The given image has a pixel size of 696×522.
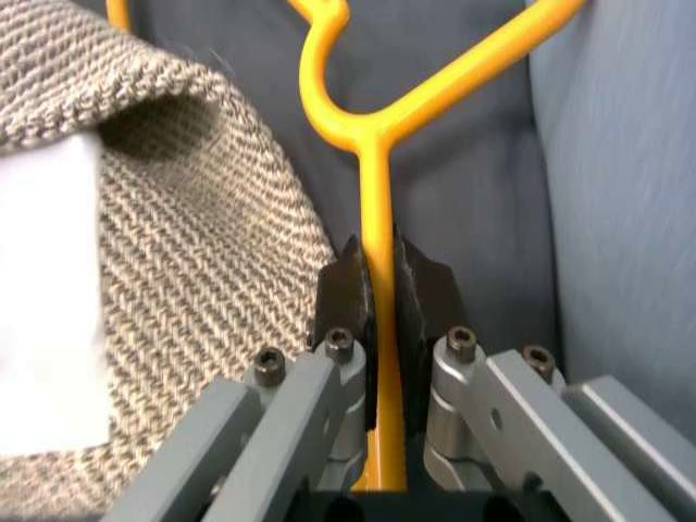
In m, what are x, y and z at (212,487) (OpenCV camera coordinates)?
(-0.024, 0.031, 0.064)

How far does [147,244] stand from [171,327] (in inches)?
1.04

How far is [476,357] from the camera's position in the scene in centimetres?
8.7

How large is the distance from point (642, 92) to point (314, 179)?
13.1 centimetres

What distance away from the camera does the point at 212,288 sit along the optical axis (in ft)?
0.466

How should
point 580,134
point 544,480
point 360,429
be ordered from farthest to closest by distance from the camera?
point 580,134 > point 360,429 > point 544,480

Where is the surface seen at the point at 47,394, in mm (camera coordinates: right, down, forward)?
(-113, 38, 133)

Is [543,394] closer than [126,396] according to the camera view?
Yes

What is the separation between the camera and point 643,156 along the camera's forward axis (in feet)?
0.318

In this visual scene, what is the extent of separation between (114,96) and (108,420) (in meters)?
0.092

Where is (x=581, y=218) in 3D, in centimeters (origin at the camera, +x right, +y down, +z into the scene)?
(8.5, -1.2, 12.6)

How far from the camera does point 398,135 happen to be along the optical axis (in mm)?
134

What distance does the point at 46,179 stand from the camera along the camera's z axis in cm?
13.4

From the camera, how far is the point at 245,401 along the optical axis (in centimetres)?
7.4

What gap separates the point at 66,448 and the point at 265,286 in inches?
3.39

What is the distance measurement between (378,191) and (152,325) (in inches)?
3.71

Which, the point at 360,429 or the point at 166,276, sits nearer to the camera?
the point at 360,429

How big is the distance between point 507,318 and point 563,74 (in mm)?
76

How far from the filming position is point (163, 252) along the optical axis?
0.457ft

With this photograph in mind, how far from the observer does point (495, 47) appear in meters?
0.131

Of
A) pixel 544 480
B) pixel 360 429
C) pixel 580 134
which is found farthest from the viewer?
pixel 580 134

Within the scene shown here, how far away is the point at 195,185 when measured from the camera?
0.157 m

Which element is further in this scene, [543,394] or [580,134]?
[580,134]
